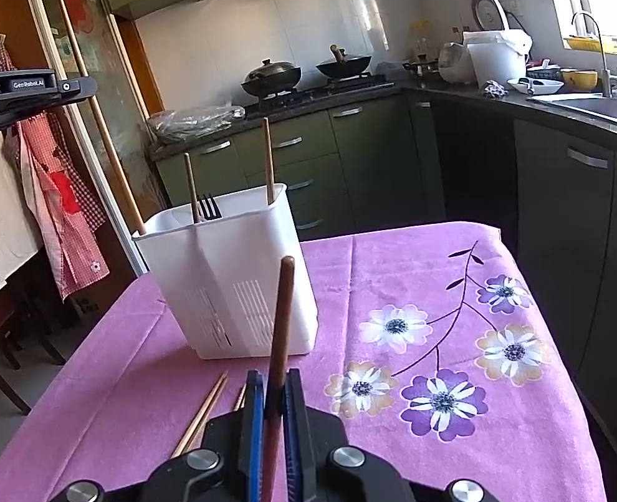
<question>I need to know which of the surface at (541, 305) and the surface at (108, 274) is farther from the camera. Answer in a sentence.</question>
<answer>The surface at (108, 274) is the more distant one.</answer>
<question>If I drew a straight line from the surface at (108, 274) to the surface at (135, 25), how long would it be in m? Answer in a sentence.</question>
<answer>It comes to 1.60 metres.</answer>
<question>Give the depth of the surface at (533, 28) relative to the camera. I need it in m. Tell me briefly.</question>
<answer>Maybe 1.26 metres.</answer>
